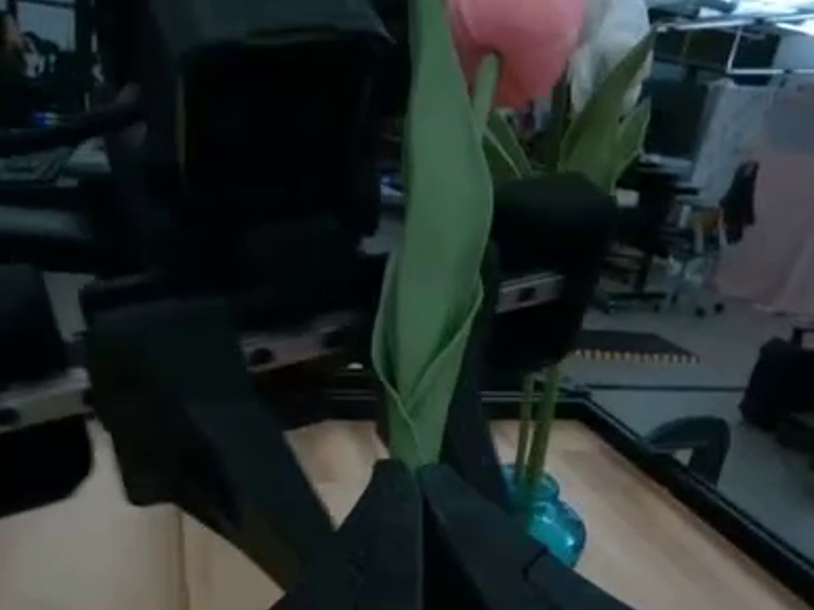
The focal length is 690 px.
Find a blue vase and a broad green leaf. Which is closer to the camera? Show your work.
Blue vase: pixel (550, 520), depth ~ 33.7 cm
Broad green leaf: pixel (434, 287), depth ~ 12.8 cm
Comparison: 12.8 < 33.7
Answer: broad green leaf
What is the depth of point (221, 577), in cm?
38.6
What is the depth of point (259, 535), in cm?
13.2
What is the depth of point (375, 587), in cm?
6.6
